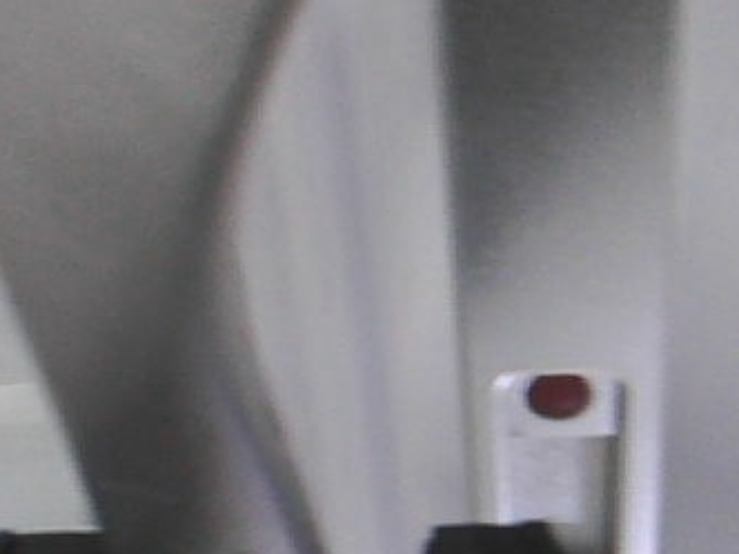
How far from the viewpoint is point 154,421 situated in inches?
3.27

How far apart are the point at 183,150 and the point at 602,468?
5.67 inches

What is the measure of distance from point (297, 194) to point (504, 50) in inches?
1.55

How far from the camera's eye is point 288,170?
171 mm

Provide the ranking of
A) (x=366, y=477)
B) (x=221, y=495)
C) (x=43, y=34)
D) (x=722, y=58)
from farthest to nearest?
(x=366, y=477)
(x=722, y=58)
(x=221, y=495)
(x=43, y=34)

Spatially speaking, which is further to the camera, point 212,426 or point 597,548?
point 597,548

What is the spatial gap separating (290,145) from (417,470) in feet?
0.228

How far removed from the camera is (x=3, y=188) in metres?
0.073

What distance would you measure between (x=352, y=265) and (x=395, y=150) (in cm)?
2.4

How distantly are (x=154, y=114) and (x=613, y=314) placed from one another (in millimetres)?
124

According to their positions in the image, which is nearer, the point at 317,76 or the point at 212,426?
the point at 212,426

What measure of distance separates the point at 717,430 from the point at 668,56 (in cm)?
7.1

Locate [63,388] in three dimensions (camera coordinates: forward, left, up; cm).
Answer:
(8.2, 2.3, -0.8)

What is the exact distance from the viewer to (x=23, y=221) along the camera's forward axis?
0.073 meters

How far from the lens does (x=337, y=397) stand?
0.197 m

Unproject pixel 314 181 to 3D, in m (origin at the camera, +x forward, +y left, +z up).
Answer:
(0.173, 0.008, 0.015)

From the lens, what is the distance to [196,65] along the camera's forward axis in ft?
0.224

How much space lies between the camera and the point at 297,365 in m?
0.193

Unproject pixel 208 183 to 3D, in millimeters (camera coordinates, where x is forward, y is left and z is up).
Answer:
(73, 11, 6)

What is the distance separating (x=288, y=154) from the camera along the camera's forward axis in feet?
0.557

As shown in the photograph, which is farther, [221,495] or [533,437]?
[533,437]

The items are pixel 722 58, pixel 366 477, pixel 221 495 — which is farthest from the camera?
pixel 366 477

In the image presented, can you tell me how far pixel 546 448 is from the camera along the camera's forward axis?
0.644 feet
